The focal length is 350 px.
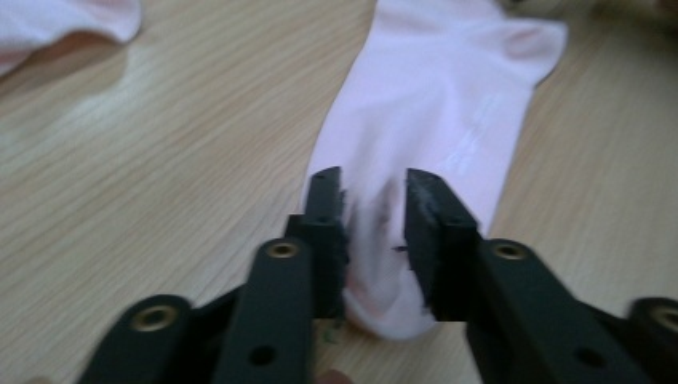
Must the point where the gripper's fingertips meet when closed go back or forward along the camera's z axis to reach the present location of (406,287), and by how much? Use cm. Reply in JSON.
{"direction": "back", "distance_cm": 2.0}

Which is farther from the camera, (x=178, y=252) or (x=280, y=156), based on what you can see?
(x=280, y=156)

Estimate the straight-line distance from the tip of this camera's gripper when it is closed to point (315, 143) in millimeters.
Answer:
36

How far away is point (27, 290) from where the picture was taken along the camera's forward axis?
0.307ft

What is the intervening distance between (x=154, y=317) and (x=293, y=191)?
69 mm

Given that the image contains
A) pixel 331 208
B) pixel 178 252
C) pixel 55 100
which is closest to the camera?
pixel 331 208

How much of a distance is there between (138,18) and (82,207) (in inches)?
3.51

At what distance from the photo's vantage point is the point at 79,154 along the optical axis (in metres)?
0.116

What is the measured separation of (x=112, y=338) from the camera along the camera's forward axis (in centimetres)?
5.2

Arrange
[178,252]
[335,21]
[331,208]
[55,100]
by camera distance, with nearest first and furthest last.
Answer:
[331,208] < [178,252] < [55,100] < [335,21]

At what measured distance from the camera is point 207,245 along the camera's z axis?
107 mm

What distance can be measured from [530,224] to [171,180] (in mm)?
130

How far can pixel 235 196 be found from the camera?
4.62 inches

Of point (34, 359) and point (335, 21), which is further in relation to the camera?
point (335, 21)

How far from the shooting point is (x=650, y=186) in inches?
5.87

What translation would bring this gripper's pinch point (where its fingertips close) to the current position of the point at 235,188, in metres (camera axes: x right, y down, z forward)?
(-0.045, -0.009, 0.005)

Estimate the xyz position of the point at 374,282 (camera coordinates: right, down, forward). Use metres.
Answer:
(0.009, 0.024, 0.092)

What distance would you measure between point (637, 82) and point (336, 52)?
166 millimetres

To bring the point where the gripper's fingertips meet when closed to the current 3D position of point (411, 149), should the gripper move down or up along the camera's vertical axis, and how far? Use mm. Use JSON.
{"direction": "up", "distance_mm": 22}

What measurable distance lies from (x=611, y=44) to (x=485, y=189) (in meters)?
0.161

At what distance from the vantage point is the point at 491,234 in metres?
0.115

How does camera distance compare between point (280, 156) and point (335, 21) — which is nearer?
point (280, 156)

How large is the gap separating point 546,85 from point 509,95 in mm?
32

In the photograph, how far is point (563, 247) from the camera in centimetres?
12.7

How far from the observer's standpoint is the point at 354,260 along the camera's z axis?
0.310 feet

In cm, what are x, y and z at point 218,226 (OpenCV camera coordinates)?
(-3.9, 1.1, 11.1)

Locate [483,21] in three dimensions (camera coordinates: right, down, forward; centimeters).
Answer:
(7.6, -9.0, 18.1)
